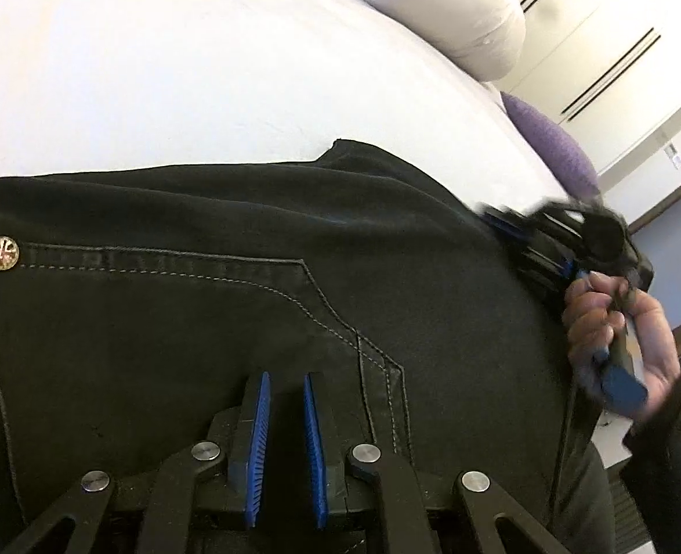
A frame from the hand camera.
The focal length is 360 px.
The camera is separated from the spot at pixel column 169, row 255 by 11.6 centimetres.
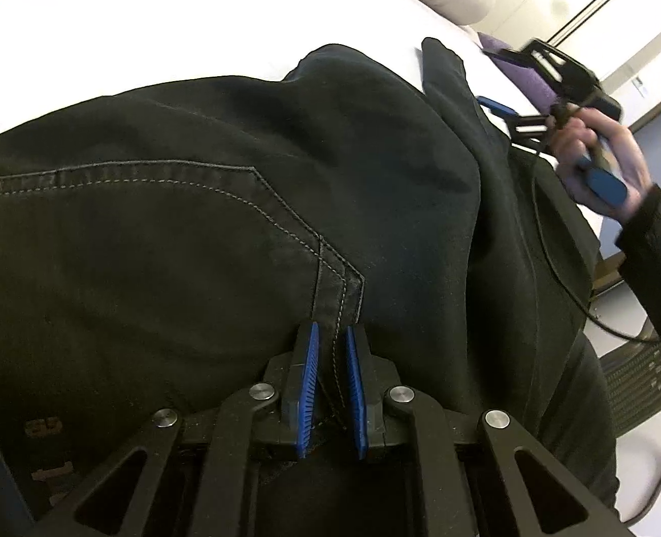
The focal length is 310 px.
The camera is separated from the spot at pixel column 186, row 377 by 9.3 centimetres.
